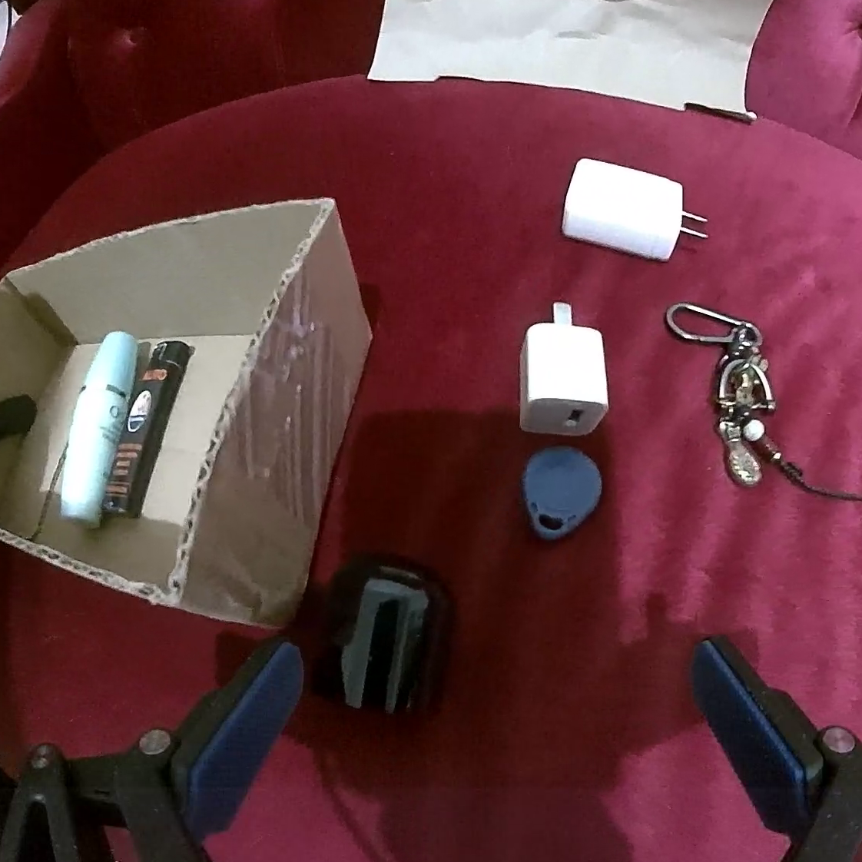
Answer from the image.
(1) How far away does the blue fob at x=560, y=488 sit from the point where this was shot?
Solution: I'd estimate 15.7 cm.
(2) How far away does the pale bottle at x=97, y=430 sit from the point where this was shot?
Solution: I'd estimate 13.7 cm.
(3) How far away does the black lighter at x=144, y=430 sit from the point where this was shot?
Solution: I'd estimate 14.8 cm.
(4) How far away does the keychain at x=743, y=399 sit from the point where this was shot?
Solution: I'd estimate 16.9 cm.
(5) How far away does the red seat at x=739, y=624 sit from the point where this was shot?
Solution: I'd estimate 14.8 cm.
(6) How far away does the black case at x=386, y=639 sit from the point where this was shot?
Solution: I'd estimate 11.7 cm.
